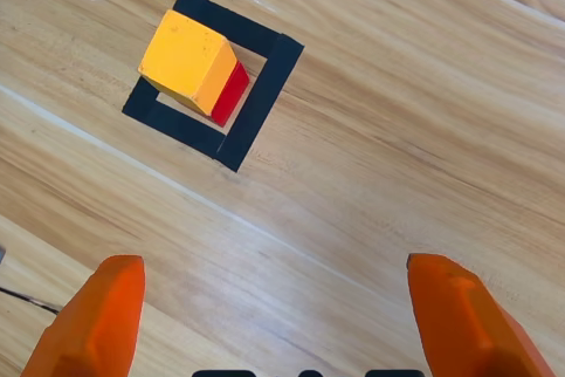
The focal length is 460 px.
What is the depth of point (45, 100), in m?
0.358
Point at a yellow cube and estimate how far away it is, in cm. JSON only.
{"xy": [190, 60], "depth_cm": 25.9}
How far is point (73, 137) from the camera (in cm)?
35.6
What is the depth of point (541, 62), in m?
0.303
